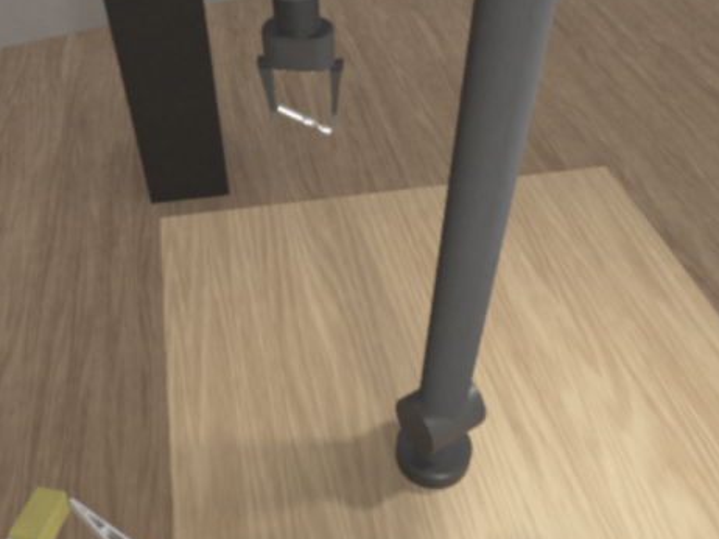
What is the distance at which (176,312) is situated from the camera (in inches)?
46.42

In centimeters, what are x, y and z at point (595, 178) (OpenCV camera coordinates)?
(47.8, -18.4, 147.2)

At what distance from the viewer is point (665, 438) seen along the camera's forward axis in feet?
3.357

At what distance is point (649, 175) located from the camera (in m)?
2.596

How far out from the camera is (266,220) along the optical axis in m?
1.353

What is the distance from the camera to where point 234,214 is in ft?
4.473

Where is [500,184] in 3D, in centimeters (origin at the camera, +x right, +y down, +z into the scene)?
(12.3, -7.4, 63.3)

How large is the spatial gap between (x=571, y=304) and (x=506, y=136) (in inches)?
26.76

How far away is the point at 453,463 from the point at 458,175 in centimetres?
45.8

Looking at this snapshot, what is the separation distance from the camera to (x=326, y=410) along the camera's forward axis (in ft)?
3.429

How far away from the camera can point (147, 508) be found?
1.622 metres

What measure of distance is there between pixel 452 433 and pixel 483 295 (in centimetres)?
23.3

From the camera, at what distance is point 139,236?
2.297 metres
